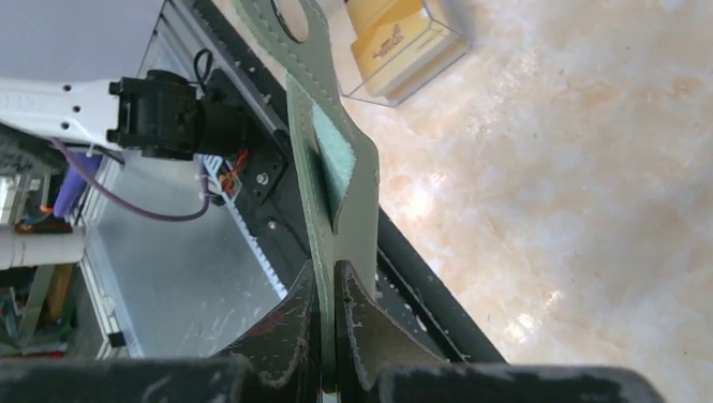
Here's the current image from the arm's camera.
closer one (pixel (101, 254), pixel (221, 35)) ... pixel (221, 35)
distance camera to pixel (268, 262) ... 21 inches
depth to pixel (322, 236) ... 5 inches
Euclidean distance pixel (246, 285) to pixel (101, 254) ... 19 inches
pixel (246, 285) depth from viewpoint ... 22 inches
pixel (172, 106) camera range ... 18 inches
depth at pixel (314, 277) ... 5 inches
